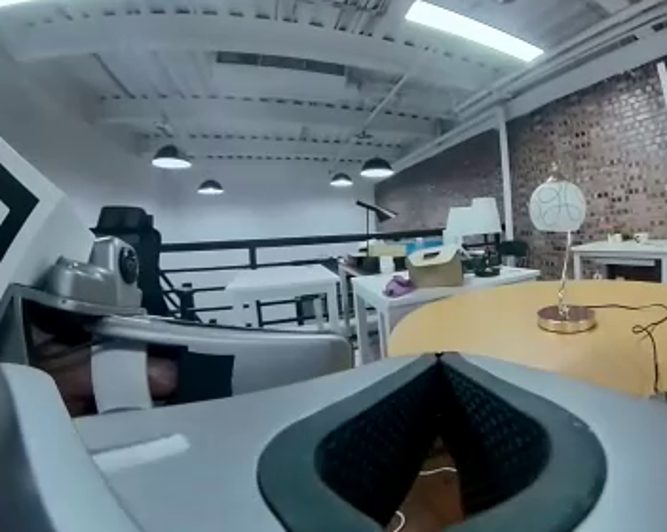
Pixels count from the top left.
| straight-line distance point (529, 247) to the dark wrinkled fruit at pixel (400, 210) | can't see any dark wrinkled fruit |
| camera depth of point (650, 225) | 4.6 ft |
